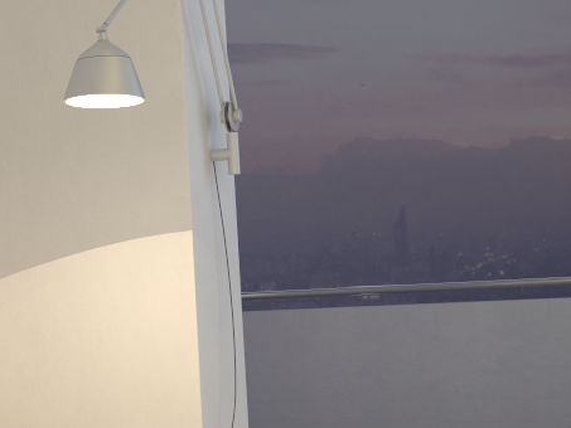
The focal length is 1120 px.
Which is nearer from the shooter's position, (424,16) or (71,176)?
(71,176)

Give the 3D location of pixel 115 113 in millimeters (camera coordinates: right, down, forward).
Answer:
(-415, -244, 2701)

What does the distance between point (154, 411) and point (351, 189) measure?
749cm

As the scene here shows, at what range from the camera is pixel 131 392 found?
2664 millimetres

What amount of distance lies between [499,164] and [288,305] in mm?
2572

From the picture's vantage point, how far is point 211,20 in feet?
9.47

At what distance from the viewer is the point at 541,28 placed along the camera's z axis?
11.1 meters

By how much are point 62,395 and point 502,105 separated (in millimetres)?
8622

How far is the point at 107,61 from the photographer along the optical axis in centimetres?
201

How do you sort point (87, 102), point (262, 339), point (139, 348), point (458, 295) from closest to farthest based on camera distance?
1. point (87, 102)
2. point (139, 348)
3. point (262, 339)
4. point (458, 295)

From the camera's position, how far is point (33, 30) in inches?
109

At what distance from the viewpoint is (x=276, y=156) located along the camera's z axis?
9.77 meters

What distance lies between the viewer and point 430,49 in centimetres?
1051

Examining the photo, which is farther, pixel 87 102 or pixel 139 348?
pixel 139 348

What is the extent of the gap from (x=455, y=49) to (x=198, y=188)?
8266mm

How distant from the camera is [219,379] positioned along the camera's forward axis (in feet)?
9.04

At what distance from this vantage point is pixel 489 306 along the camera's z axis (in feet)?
20.0

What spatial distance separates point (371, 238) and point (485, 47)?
2257 millimetres

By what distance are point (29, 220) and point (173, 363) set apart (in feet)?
1.67

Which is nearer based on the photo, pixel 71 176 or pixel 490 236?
pixel 71 176

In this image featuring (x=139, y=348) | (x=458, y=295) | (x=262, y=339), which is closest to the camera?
(x=139, y=348)

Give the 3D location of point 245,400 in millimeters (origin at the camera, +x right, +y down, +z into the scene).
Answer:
(-106, 481, 2936)

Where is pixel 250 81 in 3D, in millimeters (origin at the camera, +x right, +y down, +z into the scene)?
(-308, -1162, 9723)
